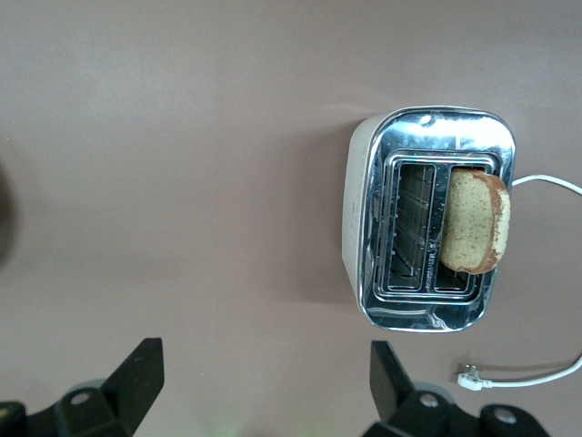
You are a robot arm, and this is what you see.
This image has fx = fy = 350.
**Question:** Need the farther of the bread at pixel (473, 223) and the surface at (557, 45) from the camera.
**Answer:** surface at (557, 45)

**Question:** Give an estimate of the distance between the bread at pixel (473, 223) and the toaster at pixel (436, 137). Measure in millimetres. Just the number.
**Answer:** 93

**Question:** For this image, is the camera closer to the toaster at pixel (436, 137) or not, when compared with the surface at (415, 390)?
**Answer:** No.

